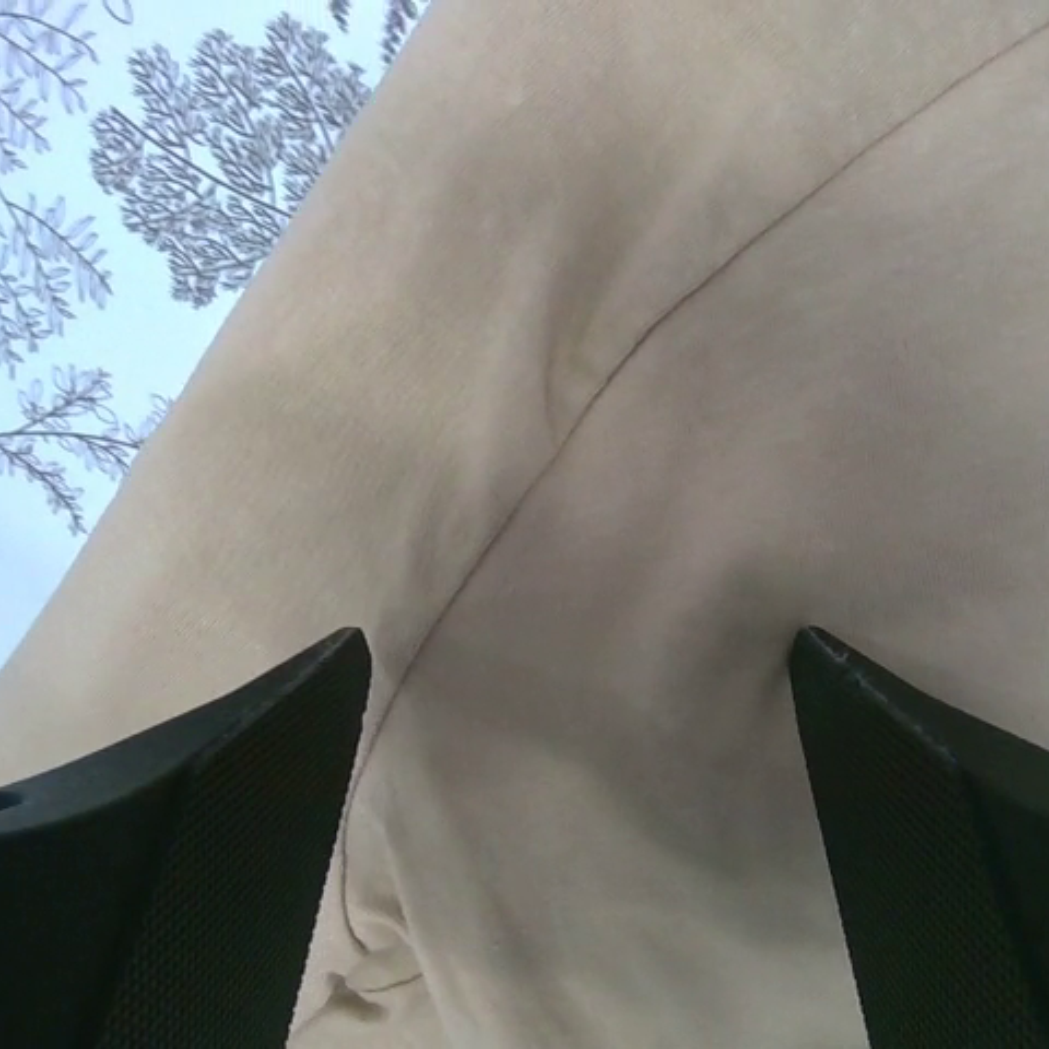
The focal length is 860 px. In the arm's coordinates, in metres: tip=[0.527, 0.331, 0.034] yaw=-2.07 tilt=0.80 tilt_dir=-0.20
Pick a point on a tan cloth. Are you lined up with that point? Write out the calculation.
Tan cloth: at (685, 328)
Spot straight below the gripper: (588, 636)
Error right in the picture ~ 0.016 m
Error up in the picture ~ 0.054 m
Picture right, in the arm's axes = (cos(yaw), sin(yaw)) = (cos(-2.07), sin(-2.07)) = (-0.479, -0.878)
Picture up, in the arm's axes = (-sin(yaw), cos(yaw)) = (0.878, -0.479)
Move = error right * picture right + error up * picture up = 0.016 * (-0.479, -0.878) + 0.054 * (0.878, -0.479) = (0.040, -0.040) m
New position = tip + move = (0.527, 0.331) + (0.040, -0.040) = (0.567, 0.291) m
Length of the move = sqrt(0.040**2 + (-0.040)**2) = 0.057 m
Lined up (within 0.02 m)? 0.057 >= 0.02, so no
